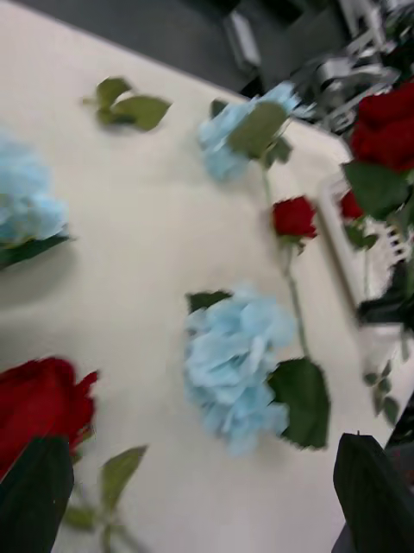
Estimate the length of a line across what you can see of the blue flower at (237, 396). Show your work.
Real span ≈ 18.3 cm
Edges: (235, 454), (242, 289)
Span in the image = √((242 - 235)² + (454 - 289)²) = 165 px
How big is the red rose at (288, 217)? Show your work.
Real span ≈ 6.6 cm
Edges: (272, 219), (313, 216)
Span in the image = √((313 - 272)² + (219 - 216)²) = 41 px
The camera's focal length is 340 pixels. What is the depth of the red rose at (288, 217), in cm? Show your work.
Depth = focal length × real span / span in the image = 340 × 6.6 / 41 = 54.7 cm
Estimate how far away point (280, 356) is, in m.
0.498
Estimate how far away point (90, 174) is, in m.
0.355
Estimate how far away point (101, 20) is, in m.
1.620
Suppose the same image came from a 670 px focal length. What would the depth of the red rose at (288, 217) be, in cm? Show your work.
Depth = focal length × real span / span in the image = 670 × 6.6 / 41 = 107.9 cm
